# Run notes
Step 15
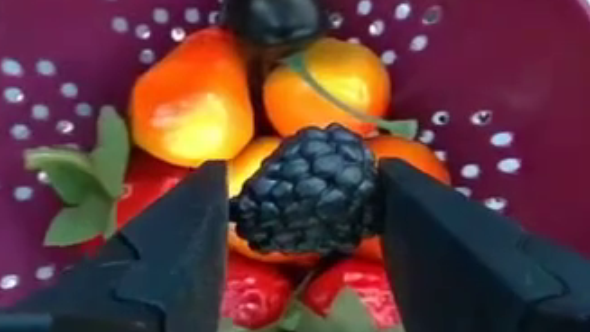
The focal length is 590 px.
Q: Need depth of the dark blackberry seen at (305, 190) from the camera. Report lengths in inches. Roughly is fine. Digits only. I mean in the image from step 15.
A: 4
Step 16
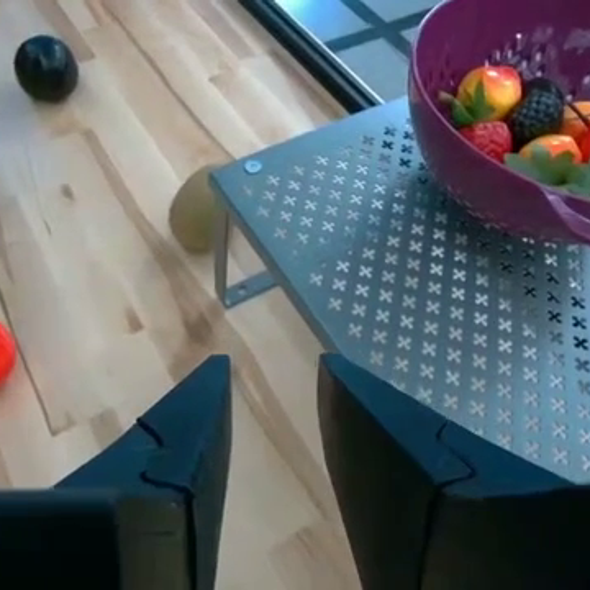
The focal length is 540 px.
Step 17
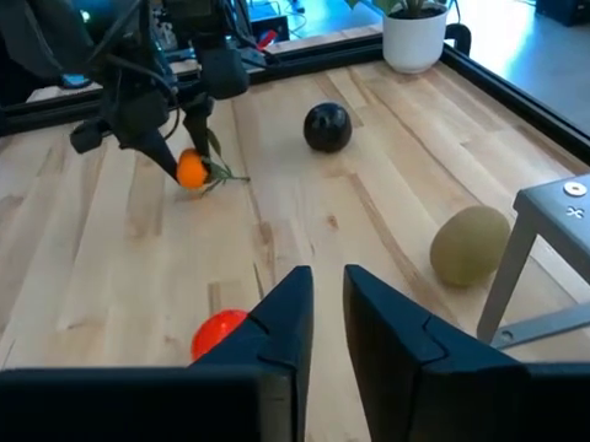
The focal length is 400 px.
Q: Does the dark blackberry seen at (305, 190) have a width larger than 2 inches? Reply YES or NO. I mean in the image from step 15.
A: NO
